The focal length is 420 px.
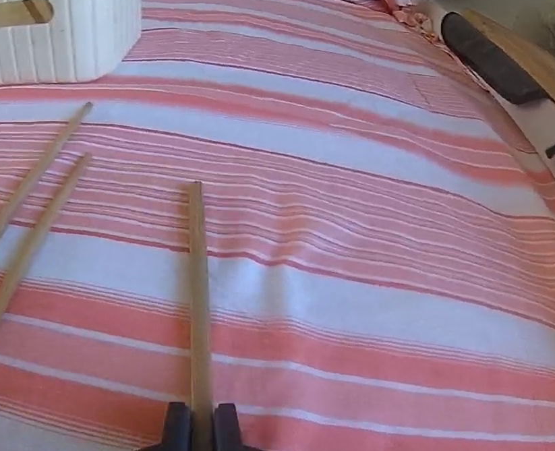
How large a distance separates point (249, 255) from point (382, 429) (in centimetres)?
8.4

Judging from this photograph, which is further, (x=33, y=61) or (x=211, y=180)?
(x=33, y=61)

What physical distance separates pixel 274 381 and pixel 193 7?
42.2 cm

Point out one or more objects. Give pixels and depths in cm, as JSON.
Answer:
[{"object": "desk", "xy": [409, 257], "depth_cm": 18.9}, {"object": "white holder box", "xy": [45, 21], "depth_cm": 21.7}]

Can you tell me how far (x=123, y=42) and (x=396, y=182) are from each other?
0.217 m

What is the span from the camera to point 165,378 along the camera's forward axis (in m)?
0.122

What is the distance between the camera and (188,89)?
10.32 inches

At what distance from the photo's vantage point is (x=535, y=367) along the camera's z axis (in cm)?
16.0

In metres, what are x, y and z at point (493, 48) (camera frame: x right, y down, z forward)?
(0.253, -0.211, 0.399)

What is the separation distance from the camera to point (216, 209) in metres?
0.183

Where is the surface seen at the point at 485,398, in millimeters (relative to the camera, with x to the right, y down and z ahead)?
(88, 64, 143)

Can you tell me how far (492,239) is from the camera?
21.7cm

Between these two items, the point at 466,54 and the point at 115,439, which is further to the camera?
the point at 466,54

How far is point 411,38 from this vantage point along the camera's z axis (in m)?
0.504

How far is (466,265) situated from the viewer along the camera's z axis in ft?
0.641

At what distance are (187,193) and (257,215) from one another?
3.4cm

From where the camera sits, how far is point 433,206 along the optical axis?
223 mm

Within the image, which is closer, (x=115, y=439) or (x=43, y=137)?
(x=115, y=439)
